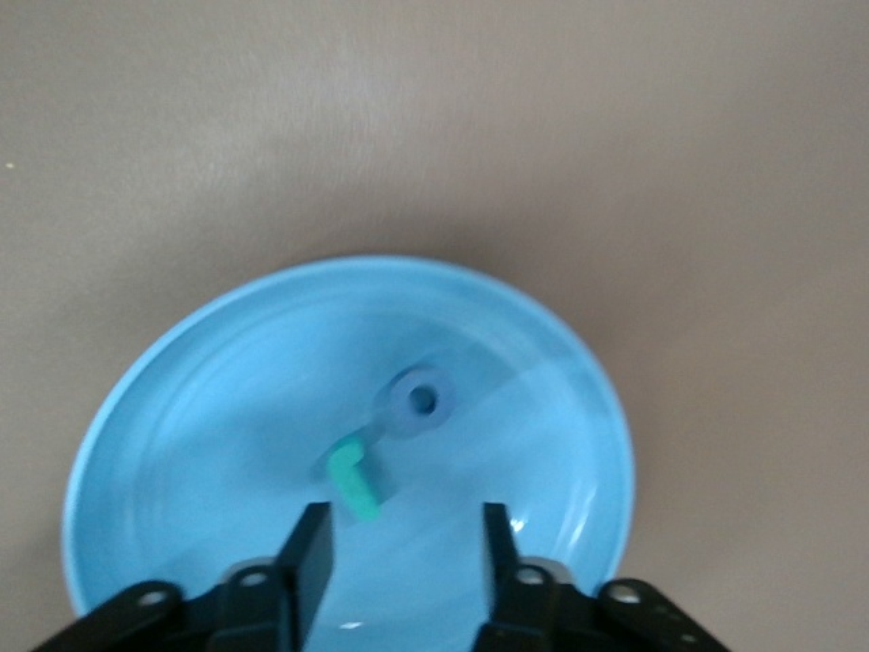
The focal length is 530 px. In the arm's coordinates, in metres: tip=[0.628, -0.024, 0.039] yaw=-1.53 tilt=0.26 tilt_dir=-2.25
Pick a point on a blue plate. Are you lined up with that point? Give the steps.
Blue plate: at (202, 409)
Going straight down, the gripper lands at: (391, 466)
Error right in the image: about -0.065 m
Error up in the image: about 0.031 m
Image right, in the arm's axes = (cos(yaw), sin(yaw)) = (cos(-1.53), sin(-1.53)) = (0.041, -0.999)
Image up, in the arm's axes = (-sin(yaw), cos(yaw)) = (0.999, 0.041)
Move = error right * image right + error up * image up = -0.065 * (0.041, -0.999) + 0.031 * (0.999, 0.041) = (0.028, 0.066) m
Target = tip + move = (0.628, -0.024) + (0.028, 0.066) = (0.656, 0.042) m
Distance to move = sqrt(0.028^2 + 0.066^2) = 0.072 m
Lined up (within 0.02 m)? 0.072 >= 0.02, so no
